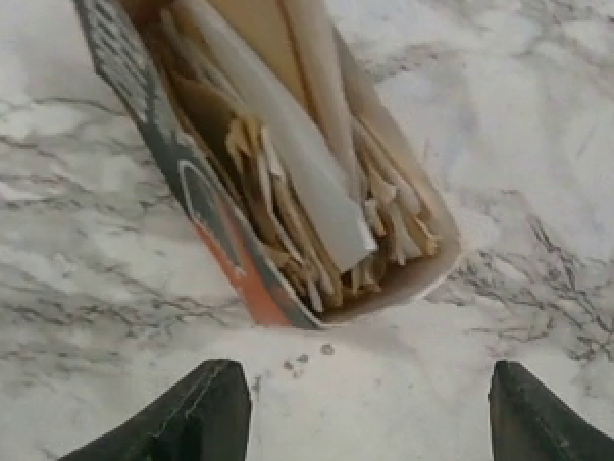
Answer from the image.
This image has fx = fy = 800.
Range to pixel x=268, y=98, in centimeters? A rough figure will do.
It's 22 centimeters away.
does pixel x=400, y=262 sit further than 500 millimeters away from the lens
no
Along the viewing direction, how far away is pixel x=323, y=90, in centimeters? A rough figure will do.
Roughly 20 centimeters from the viewpoint.
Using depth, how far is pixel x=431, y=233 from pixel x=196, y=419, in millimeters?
152 millimeters
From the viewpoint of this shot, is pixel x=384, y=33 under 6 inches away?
no
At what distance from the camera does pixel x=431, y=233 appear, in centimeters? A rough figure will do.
Maybe 25 centimeters.
